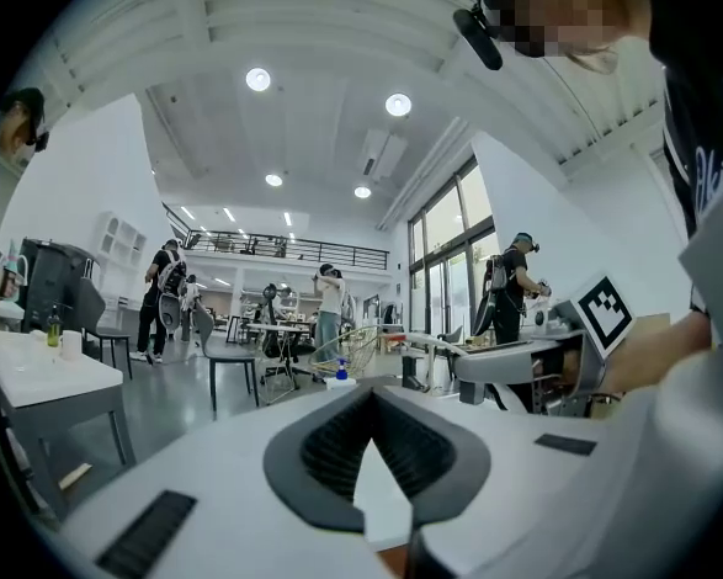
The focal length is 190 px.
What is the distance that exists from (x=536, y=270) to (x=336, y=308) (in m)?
2.624

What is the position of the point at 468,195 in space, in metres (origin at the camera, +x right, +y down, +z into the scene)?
(2.319, -2.065, 3.419)

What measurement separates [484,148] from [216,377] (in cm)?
539.5

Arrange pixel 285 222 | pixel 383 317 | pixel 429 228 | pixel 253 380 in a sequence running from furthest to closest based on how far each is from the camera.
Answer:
1. pixel 285 222
2. pixel 383 317
3. pixel 429 228
4. pixel 253 380

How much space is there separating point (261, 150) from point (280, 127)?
101.3 centimetres

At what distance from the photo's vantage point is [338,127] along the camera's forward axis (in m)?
3.822

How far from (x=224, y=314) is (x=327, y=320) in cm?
504.4

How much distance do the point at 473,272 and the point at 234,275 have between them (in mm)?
6476

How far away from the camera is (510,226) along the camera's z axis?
220.3 cm

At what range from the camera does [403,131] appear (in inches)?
144.50

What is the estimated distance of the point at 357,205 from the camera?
21.197 ft

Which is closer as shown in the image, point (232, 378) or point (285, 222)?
point (232, 378)

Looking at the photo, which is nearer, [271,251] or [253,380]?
[253,380]

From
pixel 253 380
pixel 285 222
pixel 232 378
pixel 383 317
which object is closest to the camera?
pixel 253 380

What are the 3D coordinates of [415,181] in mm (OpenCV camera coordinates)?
(1440, -2915, 4453)

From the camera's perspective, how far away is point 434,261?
452.0 centimetres

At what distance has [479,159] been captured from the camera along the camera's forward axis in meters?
2.673

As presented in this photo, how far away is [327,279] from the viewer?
224.8 cm

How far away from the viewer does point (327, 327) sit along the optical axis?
2.170m

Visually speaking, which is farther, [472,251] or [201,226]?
[201,226]

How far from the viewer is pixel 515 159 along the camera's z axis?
77.27 inches

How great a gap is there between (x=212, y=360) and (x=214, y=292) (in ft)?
18.561

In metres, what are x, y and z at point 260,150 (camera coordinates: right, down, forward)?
(-2.973, -4.018, 4.289)
